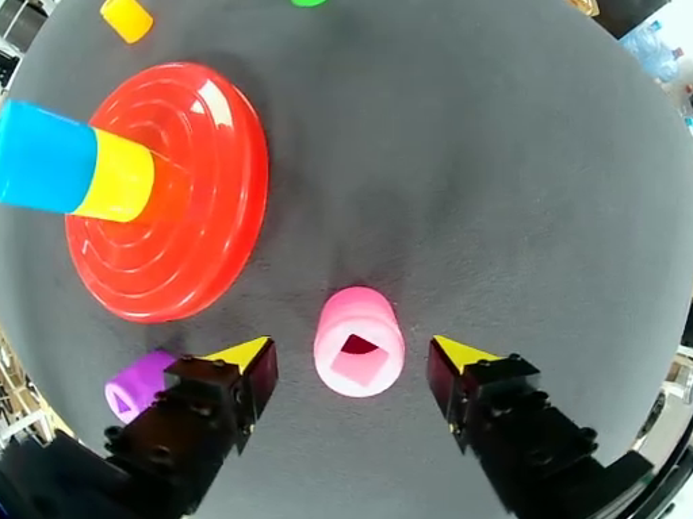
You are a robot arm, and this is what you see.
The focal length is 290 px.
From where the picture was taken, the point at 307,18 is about 14 centimeters away.
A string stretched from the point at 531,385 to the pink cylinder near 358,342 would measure 6 centimeters.
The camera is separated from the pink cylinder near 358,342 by 11 centimeters.
